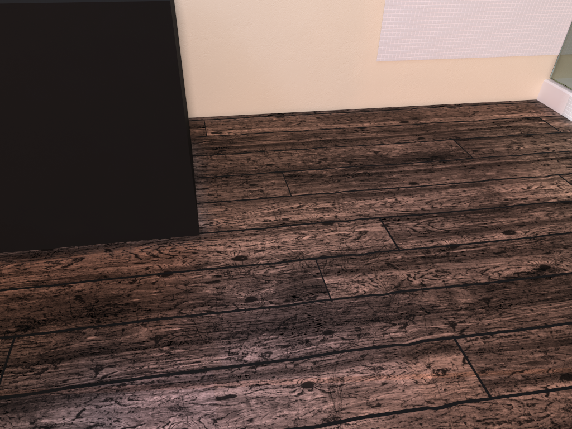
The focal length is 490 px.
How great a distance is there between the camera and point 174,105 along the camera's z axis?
1.44 meters

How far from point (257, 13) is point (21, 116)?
1378mm

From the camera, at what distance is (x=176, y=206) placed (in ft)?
5.51

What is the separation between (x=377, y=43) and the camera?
2.58 meters

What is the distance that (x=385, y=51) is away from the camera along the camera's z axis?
2.61m

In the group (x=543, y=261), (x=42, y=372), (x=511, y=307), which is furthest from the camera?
(x=543, y=261)

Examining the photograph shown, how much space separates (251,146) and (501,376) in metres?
1.52

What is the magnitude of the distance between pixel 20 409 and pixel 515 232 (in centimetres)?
168

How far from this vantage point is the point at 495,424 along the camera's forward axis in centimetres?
120

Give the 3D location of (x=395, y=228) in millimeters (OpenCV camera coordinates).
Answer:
(408, -23, 1840)

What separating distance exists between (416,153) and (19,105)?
5.48 feet

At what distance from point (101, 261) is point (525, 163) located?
1881mm

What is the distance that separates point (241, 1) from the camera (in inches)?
92.0

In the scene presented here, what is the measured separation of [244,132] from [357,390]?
5.20ft

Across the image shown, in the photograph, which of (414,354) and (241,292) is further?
(241,292)

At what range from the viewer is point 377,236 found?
1798 millimetres

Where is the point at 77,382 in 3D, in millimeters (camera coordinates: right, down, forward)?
(-534, 381, 1270)

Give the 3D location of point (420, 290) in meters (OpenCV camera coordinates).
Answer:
(0.43, 0.18, 1.57)

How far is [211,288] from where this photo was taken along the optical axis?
1.56 m

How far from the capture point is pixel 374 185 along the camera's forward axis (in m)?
2.10

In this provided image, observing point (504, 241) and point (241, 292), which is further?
point (504, 241)

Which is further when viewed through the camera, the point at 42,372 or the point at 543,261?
the point at 543,261

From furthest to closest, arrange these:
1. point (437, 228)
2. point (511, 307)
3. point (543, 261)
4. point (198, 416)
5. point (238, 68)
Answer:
point (238, 68), point (437, 228), point (543, 261), point (511, 307), point (198, 416)
